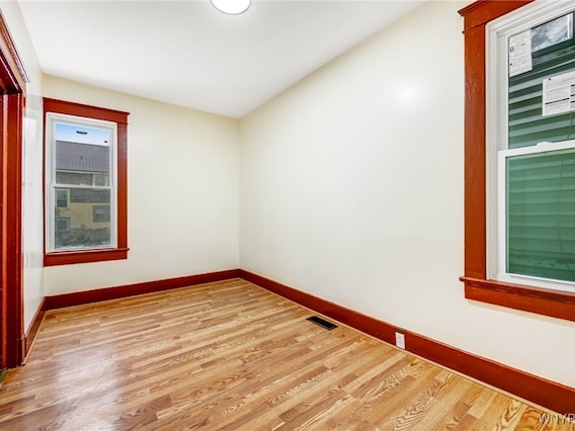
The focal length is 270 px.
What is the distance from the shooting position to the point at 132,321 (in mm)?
2684

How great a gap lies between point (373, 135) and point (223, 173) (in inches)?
102

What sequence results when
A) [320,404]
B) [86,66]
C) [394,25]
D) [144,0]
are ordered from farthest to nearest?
[86,66]
[394,25]
[144,0]
[320,404]

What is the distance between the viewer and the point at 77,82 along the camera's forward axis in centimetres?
305

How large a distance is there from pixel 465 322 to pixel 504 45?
1833mm

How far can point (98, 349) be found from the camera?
2133 millimetres

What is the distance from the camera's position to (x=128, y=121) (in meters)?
3.39

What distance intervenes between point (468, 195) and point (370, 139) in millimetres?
930

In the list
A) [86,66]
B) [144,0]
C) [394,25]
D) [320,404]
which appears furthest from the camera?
[86,66]

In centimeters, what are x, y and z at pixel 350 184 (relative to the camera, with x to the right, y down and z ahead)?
(60, -30, 261)

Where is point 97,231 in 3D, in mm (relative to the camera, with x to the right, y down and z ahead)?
(-2416, 199, 3294)

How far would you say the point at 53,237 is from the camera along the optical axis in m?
2.97

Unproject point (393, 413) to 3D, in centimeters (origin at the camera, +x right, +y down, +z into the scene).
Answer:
(59, 111, 154)

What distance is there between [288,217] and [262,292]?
1.12 meters

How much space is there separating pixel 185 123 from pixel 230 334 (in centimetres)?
298

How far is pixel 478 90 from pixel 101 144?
393 cm

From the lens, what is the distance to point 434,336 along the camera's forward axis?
2.03m

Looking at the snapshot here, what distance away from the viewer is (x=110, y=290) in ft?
10.7

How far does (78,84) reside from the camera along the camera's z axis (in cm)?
306

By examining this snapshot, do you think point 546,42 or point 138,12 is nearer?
point 546,42

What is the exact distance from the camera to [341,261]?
272cm

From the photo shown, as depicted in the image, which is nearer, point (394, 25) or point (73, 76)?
point (394, 25)

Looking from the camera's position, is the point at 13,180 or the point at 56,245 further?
the point at 56,245
